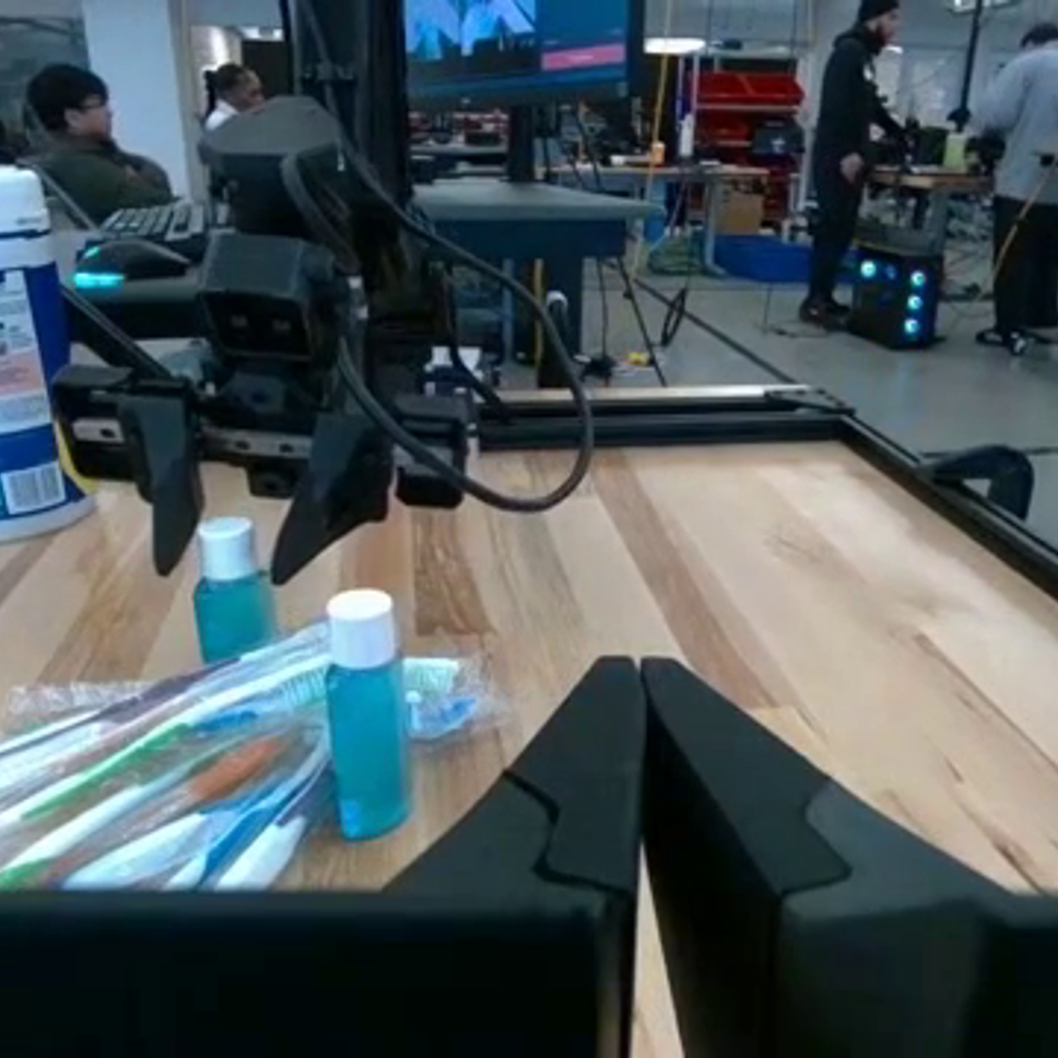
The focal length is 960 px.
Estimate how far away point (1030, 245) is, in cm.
474.7
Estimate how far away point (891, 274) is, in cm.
495.9
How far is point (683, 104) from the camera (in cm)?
512.4
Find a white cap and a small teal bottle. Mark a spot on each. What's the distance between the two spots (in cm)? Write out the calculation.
White cap: at (360, 612), depth ≈ 32.6 cm
Small teal bottle: at (365, 706), depth ≈ 33.5 cm
Gap across the image ≈ 3.4 cm
Depth gap = 33.5 − 32.6 = 0.9 cm
Distance = √(gap across the image² + depth gap²) = √(3.4² + 0.9²) = 3.5 cm
